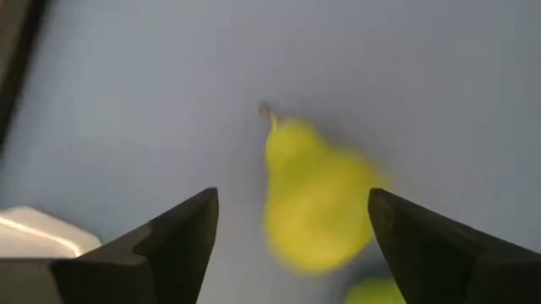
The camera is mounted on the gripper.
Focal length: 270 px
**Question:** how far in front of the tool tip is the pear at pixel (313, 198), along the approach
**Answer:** Approximately 1.2 inches.

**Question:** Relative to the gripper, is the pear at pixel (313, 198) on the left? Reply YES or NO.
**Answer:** NO.

